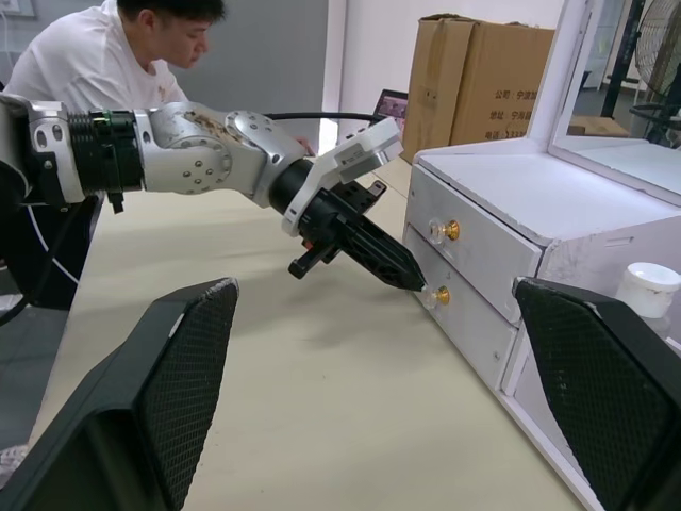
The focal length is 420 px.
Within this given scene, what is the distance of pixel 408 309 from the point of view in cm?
35.1

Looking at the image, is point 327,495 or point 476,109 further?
point 476,109

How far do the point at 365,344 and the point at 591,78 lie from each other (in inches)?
10.96

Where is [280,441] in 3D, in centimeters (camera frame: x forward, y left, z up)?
(23.3, 3.5, -10.6)

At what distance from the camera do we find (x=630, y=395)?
0.213ft

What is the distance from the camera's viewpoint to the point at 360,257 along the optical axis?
313 millimetres

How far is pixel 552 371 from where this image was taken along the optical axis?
8.8cm

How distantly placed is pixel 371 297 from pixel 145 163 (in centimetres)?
20.3

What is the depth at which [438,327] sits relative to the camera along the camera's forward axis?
332 millimetres

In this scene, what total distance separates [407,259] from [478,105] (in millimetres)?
389

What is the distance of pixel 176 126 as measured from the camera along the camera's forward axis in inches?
11.23

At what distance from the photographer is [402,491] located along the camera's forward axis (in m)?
0.213

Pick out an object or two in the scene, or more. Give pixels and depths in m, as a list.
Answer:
- person [106, 52]: 0.885 m

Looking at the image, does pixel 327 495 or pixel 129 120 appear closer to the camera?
pixel 327 495

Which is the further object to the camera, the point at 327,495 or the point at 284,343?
the point at 284,343

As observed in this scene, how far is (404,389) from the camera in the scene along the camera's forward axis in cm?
27.4

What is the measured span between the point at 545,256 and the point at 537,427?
0.102 metres

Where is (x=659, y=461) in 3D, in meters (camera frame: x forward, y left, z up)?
(0.061, -0.046, -0.030)
